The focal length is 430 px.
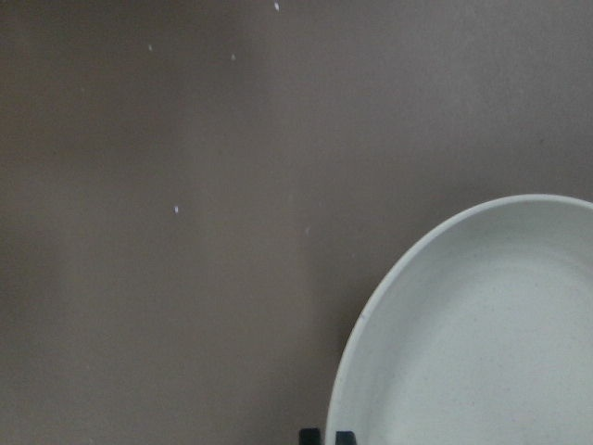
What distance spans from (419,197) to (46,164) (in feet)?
0.538

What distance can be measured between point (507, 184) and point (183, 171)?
0.149 metres

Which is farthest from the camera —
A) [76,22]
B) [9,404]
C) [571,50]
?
[571,50]

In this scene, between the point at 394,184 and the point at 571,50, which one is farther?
the point at 571,50

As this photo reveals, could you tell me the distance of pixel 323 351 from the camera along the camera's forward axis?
7.18 inches

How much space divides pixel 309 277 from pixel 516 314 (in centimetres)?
9.7

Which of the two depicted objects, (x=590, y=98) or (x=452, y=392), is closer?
(x=452, y=392)

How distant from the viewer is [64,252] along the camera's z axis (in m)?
0.179

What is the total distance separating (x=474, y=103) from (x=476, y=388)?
5.18 inches

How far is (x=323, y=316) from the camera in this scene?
0.606 ft

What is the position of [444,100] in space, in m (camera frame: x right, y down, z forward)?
(0.070, -0.059, 0.206)

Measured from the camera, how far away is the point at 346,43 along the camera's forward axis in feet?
0.675

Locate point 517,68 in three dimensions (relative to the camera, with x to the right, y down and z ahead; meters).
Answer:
(0.109, -0.078, 0.212)

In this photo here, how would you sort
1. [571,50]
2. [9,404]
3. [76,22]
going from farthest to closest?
[571,50], [76,22], [9,404]

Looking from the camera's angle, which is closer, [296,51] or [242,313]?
[242,313]

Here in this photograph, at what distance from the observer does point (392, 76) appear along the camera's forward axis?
205 mm

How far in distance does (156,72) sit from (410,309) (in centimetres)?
15.3

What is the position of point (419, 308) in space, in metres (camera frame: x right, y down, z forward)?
(0.052, 0.036, 0.184)

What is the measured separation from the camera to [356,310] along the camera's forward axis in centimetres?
18.6

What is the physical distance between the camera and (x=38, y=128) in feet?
0.610

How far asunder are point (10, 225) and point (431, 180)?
0.183 meters

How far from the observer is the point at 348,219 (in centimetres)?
19.2

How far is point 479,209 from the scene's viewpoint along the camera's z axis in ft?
0.600
